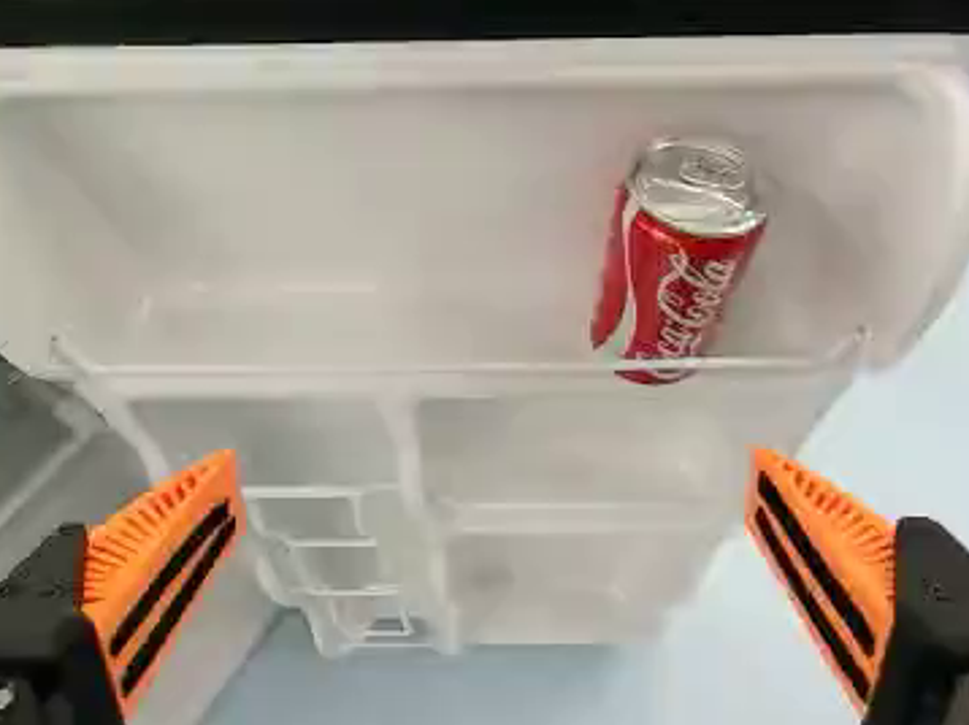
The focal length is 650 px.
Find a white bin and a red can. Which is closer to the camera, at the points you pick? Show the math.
White bin: at (315, 258), depth ≈ 31.9 cm
Red can: at (688, 217), depth ≈ 22.9 cm
Compare the depths: 22.9 < 31.9
Closer to the camera: red can
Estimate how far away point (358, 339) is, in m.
0.32
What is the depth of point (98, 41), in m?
0.23
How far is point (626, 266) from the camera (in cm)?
25.7
